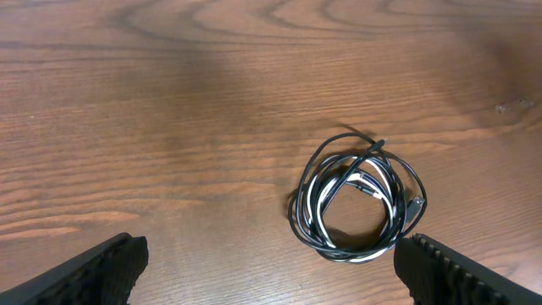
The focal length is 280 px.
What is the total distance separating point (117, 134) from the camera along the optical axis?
32.1cm

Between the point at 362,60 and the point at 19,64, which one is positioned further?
the point at 362,60

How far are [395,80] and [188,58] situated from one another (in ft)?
0.994

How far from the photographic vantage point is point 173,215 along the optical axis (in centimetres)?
31.3

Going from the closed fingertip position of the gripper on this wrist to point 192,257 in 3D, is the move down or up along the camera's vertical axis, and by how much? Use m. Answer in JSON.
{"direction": "down", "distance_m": 0.083}

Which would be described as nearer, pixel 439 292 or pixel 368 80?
pixel 439 292

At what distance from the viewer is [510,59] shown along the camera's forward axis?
47.7 cm

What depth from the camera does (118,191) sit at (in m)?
0.307

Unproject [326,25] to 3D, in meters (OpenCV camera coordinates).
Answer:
(0.081, -0.192, 0.416)

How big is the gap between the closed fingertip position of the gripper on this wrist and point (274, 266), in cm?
24.8

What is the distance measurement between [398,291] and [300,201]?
170 millimetres

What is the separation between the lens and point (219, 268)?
310 mm

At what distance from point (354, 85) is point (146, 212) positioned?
0.323 meters

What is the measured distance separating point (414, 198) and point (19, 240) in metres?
0.449

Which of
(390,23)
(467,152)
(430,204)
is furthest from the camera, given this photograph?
(390,23)

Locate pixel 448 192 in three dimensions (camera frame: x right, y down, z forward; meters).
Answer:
(0.251, 0.057, 0.391)

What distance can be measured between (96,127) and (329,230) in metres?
0.304

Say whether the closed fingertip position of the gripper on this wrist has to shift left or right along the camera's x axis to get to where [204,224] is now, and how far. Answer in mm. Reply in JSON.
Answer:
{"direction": "left", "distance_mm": 78}

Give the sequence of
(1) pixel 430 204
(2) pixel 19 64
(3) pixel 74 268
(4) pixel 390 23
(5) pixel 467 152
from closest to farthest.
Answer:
1. (3) pixel 74 268
2. (2) pixel 19 64
3. (1) pixel 430 204
4. (5) pixel 467 152
5. (4) pixel 390 23

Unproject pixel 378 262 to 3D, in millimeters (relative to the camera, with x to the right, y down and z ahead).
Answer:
(133, 139, 347)

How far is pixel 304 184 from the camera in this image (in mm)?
352

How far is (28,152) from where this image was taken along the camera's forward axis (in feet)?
0.978

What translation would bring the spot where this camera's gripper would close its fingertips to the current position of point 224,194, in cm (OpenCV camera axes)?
(-5.7, 1.6, 23.4)

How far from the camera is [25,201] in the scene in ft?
0.943

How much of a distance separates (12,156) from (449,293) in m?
0.398

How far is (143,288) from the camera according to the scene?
0.952ft

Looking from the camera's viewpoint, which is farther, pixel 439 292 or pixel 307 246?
pixel 307 246
